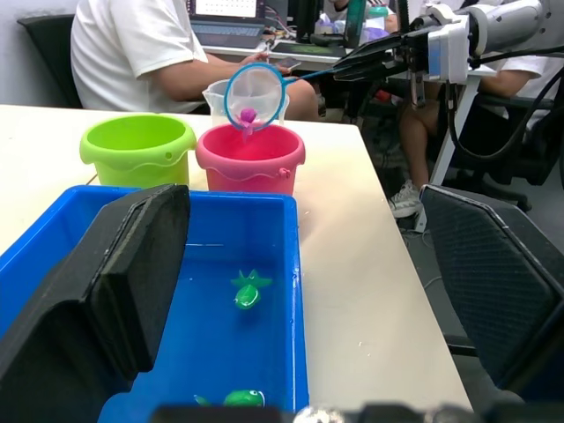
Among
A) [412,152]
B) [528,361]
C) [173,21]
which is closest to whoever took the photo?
[528,361]

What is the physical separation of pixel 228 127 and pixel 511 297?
36.2 centimetres

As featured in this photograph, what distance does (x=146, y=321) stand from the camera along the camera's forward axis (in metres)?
0.07

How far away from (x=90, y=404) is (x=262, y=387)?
0.621 feet

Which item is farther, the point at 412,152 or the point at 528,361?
the point at 412,152

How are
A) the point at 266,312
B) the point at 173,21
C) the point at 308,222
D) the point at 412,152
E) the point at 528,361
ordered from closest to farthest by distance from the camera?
1. the point at 528,361
2. the point at 266,312
3. the point at 308,222
4. the point at 173,21
5. the point at 412,152

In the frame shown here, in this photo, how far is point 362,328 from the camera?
29.1 cm

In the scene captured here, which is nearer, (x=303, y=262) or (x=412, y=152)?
(x=303, y=262)

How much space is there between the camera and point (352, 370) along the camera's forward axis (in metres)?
0.26

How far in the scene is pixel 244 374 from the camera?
236mm

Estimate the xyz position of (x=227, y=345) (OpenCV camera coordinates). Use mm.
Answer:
(-39, 99, 254)

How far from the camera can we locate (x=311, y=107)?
0.92 metres

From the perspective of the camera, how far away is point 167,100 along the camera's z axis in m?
0.92

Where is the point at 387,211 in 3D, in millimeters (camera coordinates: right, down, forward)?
(134, 1, 438)

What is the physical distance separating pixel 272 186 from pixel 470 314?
267 millimetres

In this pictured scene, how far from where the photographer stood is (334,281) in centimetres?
33.5

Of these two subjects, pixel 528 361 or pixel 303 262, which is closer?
pixel 528 361

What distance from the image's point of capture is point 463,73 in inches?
12.43

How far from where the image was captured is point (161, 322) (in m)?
0.07

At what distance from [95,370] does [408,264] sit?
13.58 inches

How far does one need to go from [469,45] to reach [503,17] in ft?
0.13

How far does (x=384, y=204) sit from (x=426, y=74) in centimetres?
17.0

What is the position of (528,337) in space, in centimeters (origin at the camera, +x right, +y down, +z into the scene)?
(4.4, 2.3, 6.1)
